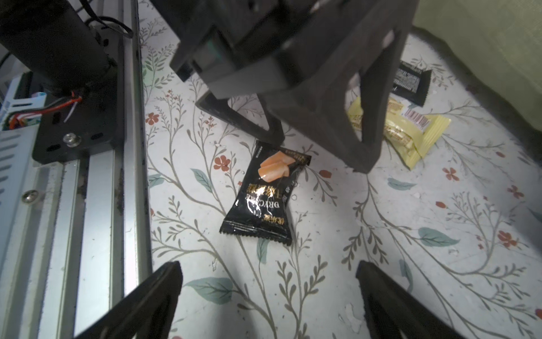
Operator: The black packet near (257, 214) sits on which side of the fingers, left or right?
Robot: Left!
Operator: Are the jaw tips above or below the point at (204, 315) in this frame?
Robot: Above.
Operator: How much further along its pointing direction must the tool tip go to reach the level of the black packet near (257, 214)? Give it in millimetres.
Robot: Roughly 52 millimetres.
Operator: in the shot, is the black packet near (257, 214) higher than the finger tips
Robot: Yes.
